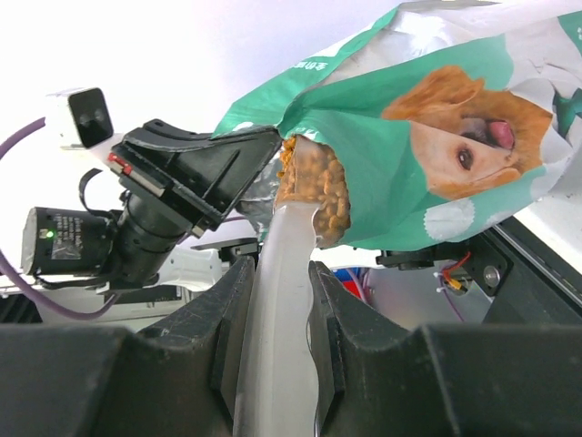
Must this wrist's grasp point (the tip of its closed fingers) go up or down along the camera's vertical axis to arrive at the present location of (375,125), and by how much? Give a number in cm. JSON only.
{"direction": "up", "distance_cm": 7.1}

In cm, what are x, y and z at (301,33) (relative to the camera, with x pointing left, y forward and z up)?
(-2.2, 62.4, 32.2)

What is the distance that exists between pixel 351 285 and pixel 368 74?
2.836 ft

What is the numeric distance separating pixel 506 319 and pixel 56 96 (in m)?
0.574

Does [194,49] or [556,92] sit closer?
[556,92]

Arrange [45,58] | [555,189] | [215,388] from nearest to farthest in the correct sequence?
[215,388]
[555,189]
[45,58]

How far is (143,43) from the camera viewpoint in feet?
1.907

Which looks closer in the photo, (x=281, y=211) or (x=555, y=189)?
(x=281, y=211)

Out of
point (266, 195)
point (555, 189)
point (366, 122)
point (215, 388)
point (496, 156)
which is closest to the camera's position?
point (215, 388)

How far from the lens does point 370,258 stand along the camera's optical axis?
1.758 feet

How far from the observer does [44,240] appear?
27.5 centimetres

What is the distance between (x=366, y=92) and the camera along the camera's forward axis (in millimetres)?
209

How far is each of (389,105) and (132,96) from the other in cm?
54.6

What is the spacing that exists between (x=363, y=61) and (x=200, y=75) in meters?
0.471

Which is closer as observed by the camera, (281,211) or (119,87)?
(281,211)

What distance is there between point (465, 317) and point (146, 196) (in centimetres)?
53.8

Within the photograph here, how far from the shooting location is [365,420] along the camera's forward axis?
56 mm

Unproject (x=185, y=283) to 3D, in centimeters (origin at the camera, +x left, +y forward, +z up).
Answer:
(14.7, 50.7, -9.4)

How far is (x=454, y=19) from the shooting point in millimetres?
248

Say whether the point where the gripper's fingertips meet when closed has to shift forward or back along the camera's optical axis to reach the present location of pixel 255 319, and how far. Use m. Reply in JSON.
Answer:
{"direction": "back", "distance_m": 0.040}

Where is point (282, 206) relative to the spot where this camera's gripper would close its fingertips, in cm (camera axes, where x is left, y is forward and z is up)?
(0.0, 0.8, 2.4)

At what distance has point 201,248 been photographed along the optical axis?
2.017 feet

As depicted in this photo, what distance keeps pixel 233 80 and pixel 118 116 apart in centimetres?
21.5

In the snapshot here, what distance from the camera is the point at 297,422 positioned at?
0.296ft

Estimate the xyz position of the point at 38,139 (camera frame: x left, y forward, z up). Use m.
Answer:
(0.444, 0.628, 0.137)

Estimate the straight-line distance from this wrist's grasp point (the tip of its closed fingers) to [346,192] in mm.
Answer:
51

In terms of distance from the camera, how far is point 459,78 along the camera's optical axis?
8.66 inches
